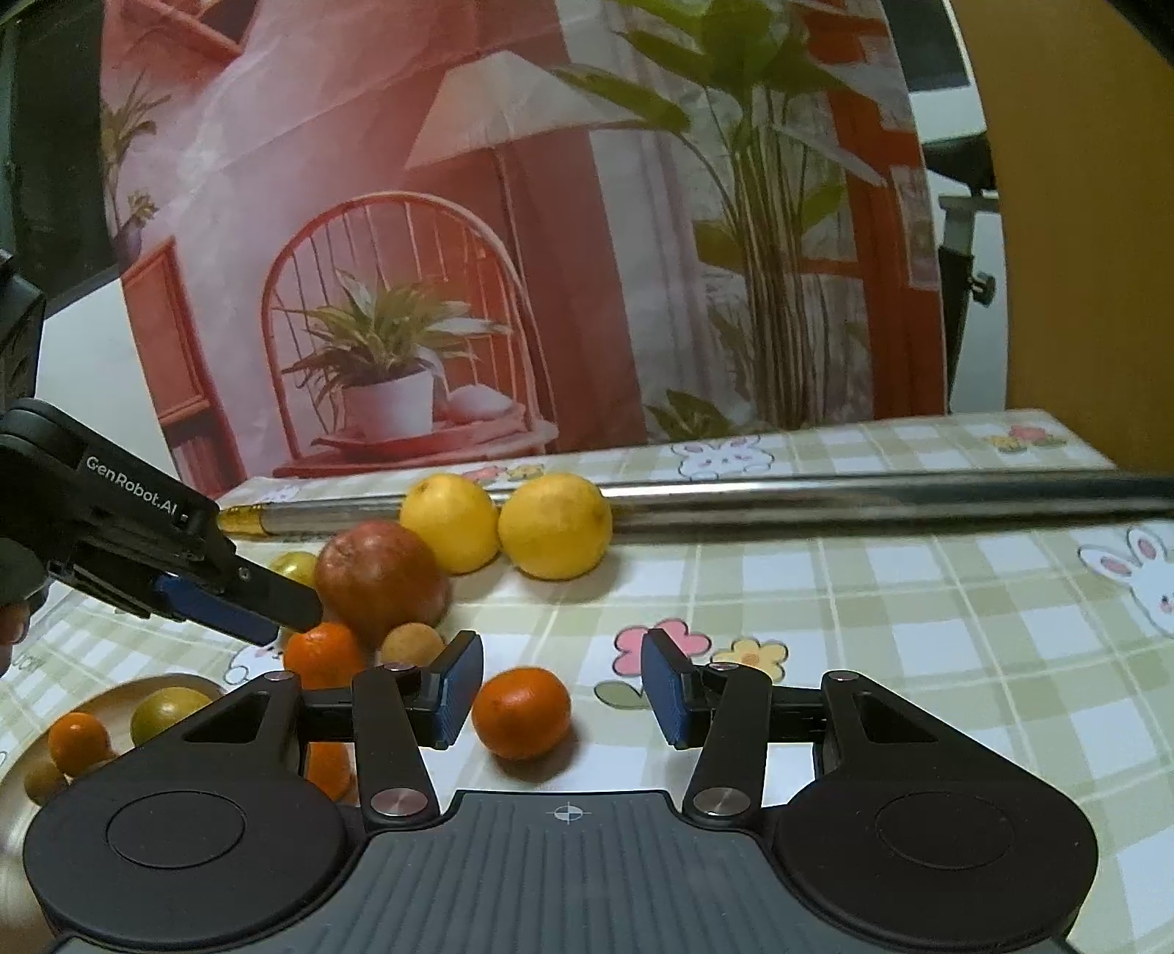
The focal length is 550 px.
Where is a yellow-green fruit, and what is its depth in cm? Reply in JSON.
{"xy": [556, 521], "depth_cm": 27.0}
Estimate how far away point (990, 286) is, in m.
0.616
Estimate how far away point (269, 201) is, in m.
0.603
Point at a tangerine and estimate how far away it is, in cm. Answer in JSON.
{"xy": [523, 707], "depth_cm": 18.1}
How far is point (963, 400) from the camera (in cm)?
75.5
